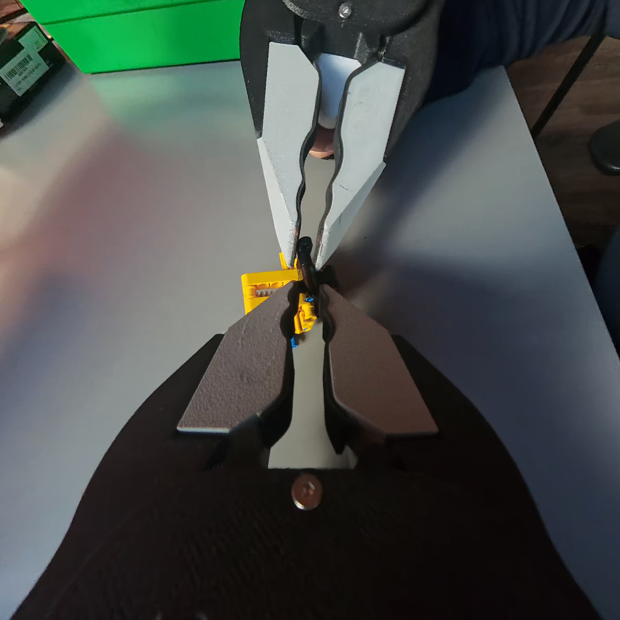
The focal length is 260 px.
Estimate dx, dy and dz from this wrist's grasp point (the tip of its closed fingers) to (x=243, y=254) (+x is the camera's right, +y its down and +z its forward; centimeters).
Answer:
(-5.2, -2.8, 5.3)

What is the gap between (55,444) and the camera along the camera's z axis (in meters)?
0.17

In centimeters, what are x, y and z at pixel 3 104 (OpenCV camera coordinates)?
(-37.8, -25.4, 32.1)

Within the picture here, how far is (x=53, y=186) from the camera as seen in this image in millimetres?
270

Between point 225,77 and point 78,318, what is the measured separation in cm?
31.0

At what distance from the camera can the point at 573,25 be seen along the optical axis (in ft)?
0.73

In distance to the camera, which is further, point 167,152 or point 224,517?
point 167,152

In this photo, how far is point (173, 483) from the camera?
5.4 cm

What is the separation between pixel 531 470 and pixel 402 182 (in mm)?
204

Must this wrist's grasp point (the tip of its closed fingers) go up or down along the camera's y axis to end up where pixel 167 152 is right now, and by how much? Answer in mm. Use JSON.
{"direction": "up", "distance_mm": 147}

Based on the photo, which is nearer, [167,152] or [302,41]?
[302,41]

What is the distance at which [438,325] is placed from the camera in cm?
16.4

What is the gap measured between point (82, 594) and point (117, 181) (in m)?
0.32

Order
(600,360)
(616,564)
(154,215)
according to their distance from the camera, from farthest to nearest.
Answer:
1. (154,215)
2. (600,360)
3. (616,564)

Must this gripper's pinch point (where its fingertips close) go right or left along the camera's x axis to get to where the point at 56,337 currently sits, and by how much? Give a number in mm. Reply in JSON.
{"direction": "left", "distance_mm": 193}

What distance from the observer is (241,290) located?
193 mm

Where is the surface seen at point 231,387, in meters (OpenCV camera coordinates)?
(-0.023, 0.022, 0.075)

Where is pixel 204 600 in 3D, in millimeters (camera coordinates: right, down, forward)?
(-15, 43, 38)

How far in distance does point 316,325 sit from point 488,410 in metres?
0.11

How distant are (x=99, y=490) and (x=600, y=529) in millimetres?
197

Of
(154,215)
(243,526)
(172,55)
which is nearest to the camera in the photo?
(243,526)

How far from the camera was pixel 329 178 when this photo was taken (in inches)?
8.80

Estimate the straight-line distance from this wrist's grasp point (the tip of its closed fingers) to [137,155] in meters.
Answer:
0.26

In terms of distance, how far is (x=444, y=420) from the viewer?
0.219 feet

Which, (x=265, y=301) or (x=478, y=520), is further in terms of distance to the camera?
(x=265, y=301)

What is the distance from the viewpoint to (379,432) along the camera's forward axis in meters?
0.06

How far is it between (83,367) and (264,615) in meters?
0.21
